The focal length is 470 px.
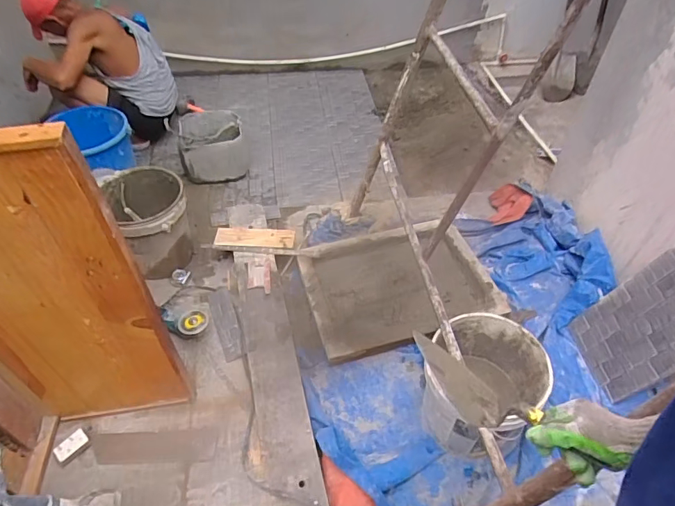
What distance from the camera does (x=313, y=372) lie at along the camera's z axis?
1.525 metres

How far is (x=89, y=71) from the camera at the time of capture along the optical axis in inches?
89.33

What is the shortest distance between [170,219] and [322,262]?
1.858 feet

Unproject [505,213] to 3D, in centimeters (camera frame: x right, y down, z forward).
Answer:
(71.8, -17.1, 200.6)

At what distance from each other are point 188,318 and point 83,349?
40.1 centimetres

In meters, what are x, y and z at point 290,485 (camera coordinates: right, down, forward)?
(-0.119, 0.586, 1.174)

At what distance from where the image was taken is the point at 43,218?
87.9cm

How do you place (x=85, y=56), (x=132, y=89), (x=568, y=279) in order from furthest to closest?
1. (x=132, y=89)
2. (x=85, y=56)
3. (x=568, y=279)

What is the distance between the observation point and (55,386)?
127.3 cm

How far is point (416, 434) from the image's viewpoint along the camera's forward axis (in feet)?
4.542

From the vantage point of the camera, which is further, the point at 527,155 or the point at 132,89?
the point at 527,155

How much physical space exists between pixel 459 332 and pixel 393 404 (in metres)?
0.317

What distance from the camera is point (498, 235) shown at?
193.8cm

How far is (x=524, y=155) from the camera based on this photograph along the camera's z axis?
2.455 m

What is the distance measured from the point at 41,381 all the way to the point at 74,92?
129.9cm

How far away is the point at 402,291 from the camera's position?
1.714 meters

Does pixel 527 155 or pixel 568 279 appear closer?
pixel 568 279

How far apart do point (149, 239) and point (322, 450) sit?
0.920 m

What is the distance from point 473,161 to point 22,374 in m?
2.049

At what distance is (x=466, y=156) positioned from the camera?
2.360m

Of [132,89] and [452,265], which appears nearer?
[452,265]

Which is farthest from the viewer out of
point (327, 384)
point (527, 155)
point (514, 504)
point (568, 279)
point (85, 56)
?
point (527, 155)

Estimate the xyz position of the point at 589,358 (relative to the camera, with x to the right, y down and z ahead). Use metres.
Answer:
(0.816, 0.344, 1.519)
